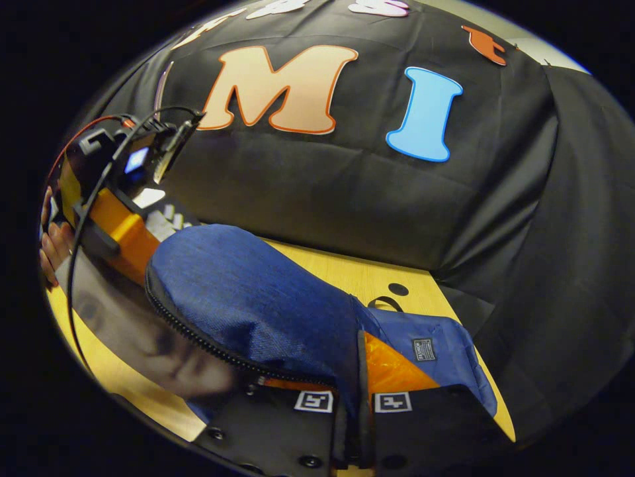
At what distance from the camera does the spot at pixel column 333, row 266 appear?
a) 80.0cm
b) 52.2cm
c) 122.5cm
b
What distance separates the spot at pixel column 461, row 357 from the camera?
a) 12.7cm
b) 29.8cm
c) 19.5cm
c
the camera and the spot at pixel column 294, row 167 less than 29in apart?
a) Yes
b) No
a
